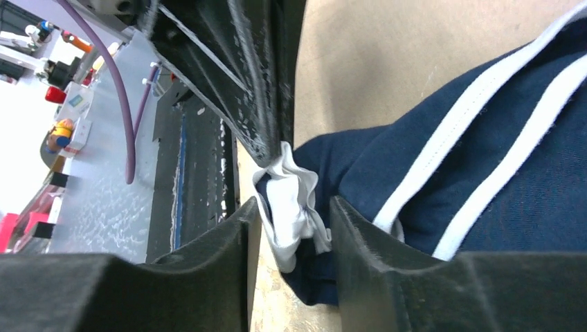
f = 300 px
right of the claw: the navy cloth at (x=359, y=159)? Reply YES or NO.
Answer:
YES
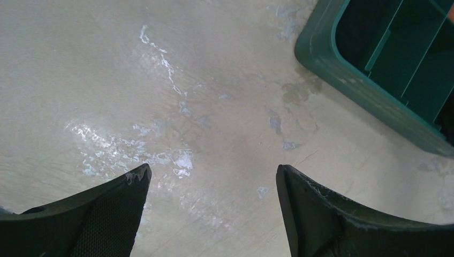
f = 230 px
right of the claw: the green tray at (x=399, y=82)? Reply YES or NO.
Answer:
YES
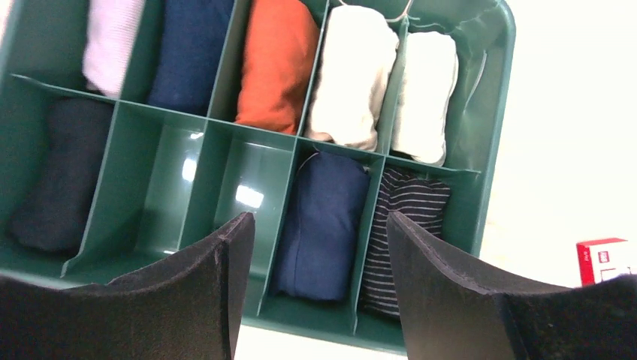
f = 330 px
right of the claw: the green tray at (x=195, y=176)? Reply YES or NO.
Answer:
NO
